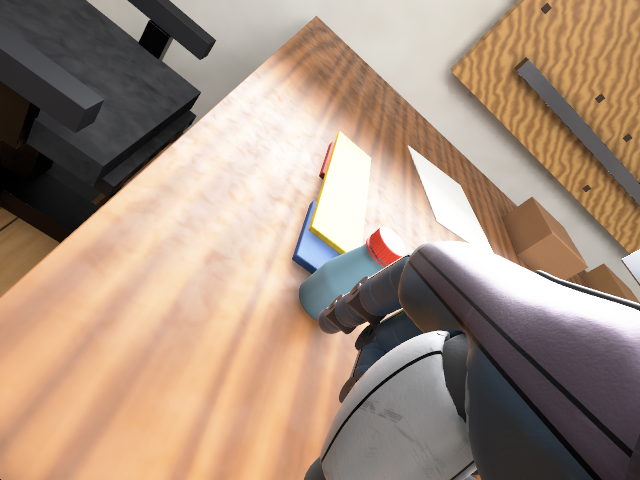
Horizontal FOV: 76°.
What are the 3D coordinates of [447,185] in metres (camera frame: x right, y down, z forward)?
(0.377, -0.161, 1.204)

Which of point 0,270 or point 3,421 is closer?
point 3,421

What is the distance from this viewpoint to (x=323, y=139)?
0.821m

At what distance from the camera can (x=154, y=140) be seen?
3.599 ft

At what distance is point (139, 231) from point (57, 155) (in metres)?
0.616

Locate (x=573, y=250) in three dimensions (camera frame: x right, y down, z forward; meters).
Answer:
(0.775, 0.032, 1.247)

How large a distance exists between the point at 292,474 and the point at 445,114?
159.1 centimetres

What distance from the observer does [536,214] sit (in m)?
1.296

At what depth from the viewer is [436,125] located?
5.563 feet

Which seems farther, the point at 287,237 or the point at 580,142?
the point at 580,142

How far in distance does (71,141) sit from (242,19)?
1.001m

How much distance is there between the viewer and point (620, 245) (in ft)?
6.207

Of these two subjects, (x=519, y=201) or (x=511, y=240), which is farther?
(x=519, y=201)

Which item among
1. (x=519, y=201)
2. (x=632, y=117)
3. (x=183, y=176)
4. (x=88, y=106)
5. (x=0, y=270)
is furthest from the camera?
(x=519, y=201)

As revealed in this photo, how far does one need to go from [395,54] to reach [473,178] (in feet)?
1.837

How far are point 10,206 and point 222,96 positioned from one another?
0.917 metres

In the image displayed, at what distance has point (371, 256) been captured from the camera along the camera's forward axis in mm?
430

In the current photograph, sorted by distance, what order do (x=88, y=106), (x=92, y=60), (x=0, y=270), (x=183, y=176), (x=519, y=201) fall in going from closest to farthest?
(x=183, y=176)
(x=88, y=106)
(x=92, y=60)
(x=0, y=270)
(x=519, y=201)

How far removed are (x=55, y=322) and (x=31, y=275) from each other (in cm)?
4.2

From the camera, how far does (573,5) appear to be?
1.328m

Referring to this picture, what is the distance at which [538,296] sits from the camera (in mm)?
69

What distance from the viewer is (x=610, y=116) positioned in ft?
4.937

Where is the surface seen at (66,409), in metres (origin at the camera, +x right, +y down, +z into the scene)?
(-0.168, 0.112, 0.270)
